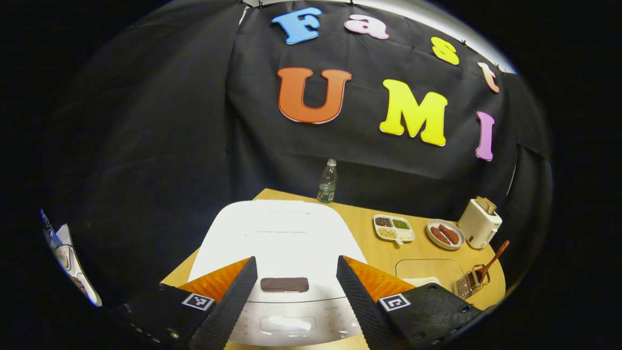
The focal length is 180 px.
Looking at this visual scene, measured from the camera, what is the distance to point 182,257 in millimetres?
584

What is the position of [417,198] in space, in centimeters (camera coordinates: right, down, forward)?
(49.1, 11.2, 68.7)

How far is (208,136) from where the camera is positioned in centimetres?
61.4

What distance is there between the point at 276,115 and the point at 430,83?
71.2 centimetres

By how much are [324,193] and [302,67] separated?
590 millimetres

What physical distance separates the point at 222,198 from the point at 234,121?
1.354 feet

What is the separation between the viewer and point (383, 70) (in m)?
0.552

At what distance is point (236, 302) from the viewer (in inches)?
3.00

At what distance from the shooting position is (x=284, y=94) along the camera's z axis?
0.643m

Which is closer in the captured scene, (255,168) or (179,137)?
(179,137)

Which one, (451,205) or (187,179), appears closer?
(187,179)

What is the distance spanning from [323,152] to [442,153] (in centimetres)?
54.5

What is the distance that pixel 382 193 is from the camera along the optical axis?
70.6 cm

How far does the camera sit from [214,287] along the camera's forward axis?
79mm

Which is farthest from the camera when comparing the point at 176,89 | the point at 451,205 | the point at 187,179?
the point at 451,205

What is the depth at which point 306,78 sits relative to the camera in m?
0.612

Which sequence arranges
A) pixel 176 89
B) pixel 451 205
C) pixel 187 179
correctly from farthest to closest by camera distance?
pixel 451 205
pixel 187 179
pixel 176 89

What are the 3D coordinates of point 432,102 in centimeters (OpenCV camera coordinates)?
(52.4, -36.5, 55.2)

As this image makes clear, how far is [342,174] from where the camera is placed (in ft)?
2.316

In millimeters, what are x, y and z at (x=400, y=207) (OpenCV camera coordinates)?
(416, 165, 711)

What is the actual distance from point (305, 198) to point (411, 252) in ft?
1.520

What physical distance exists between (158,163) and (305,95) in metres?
0.645

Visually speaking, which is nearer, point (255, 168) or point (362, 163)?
point (362, 163)
